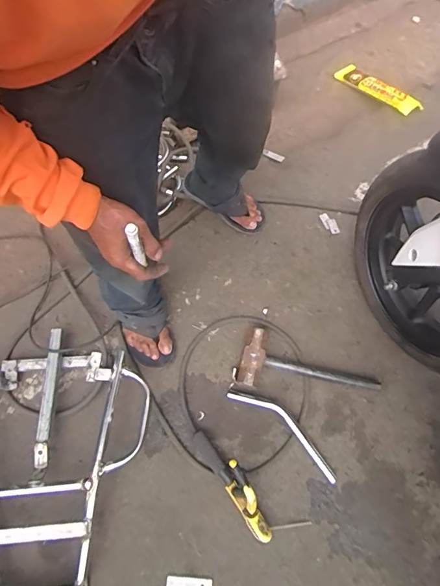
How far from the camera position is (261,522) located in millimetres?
828

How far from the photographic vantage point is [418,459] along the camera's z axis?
0.916 meters

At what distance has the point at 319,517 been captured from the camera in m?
0.868

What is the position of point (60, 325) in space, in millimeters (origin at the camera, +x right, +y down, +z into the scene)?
(-394, 79, 1012)

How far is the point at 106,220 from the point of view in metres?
0.524

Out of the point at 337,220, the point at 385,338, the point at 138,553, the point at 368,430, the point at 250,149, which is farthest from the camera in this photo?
the point at 337,220

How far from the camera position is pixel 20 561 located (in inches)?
32.52

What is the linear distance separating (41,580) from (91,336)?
48.3 cm

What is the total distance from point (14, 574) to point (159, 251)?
712 mm

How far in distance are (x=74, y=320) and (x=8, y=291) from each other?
0.238 m

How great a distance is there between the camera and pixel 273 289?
1.067 m

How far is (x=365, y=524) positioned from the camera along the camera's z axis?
34.10 inches

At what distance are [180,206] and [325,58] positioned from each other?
849 mm

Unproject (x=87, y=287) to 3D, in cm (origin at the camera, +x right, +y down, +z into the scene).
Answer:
(-34.2, -1.4, 106.5)

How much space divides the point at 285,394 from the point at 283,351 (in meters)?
0.104

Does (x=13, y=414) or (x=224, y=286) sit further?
(x=224, y=286)

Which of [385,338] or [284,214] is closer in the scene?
[385,338]

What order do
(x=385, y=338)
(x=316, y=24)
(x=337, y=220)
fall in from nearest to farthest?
(x=385, y=338), (x=337, y=220), (x=316, y=24)

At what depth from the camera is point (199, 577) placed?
81.6 centimetres

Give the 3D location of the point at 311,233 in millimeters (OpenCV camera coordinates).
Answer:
(254, -167, 1145)

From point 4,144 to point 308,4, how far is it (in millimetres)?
1474

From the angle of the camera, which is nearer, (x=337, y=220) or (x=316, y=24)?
(x=337, y=220)

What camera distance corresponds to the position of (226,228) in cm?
113.6
